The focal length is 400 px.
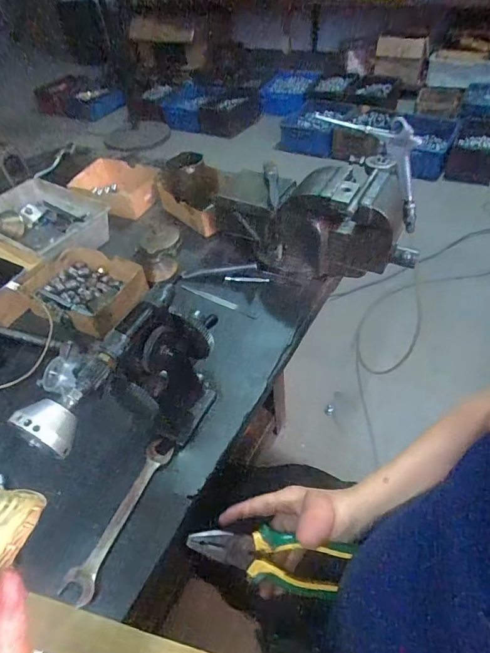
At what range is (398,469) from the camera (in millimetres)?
424

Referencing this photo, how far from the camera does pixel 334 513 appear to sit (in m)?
0.408

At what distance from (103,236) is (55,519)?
510 millimetres

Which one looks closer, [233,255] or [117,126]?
[233,255]

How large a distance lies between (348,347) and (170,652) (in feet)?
3.103

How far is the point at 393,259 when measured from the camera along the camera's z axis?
621mm

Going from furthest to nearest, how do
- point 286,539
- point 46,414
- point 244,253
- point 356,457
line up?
1. point 356,457
2. point 244,253
3. point 286,539
4. point 46,414

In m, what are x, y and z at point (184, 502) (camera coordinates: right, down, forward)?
(-0.067, 0.196, 0.448)

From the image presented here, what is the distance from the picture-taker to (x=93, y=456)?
0.474 meters

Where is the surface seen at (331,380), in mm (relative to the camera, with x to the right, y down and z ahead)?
(264, 163, 1224)

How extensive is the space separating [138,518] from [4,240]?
1.755 feet

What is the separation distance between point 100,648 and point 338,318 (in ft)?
3.186

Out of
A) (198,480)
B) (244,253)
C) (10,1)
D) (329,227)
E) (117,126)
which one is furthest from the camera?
(117,126)

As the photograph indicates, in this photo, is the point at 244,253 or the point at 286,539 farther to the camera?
the point at 244,253

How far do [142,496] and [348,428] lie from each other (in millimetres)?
892

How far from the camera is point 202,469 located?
0.475 metres

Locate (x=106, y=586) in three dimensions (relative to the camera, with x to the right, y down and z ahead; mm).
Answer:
(-137, 256, 396)

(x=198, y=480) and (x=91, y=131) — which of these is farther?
(x=91, y=131)

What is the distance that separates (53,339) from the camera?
593 millimetres

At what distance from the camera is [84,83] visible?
0.967 meters

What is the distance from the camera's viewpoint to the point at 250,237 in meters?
0.672

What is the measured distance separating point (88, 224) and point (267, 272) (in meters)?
0.346

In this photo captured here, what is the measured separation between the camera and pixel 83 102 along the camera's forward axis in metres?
1.035
